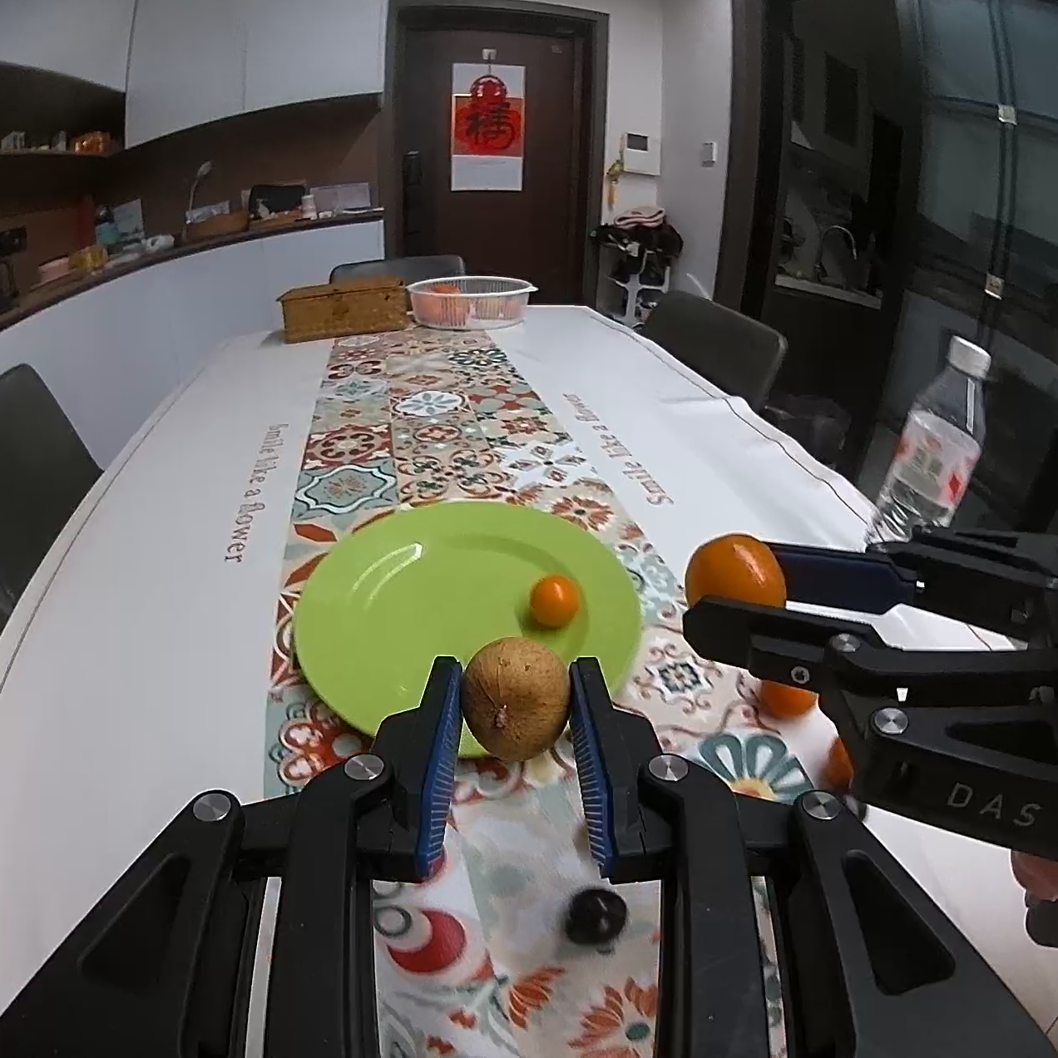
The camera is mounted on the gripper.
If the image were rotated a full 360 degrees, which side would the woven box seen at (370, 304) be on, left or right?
left
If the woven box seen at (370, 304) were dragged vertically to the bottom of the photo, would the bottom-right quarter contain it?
no
